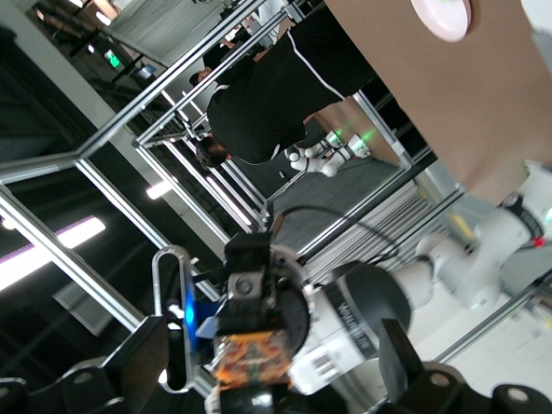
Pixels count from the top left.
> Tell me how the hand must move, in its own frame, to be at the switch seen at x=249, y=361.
left: 2.6 cm, down: 7.4 cm, forward: 9.3 cm
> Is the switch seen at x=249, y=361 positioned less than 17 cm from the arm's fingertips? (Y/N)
Y
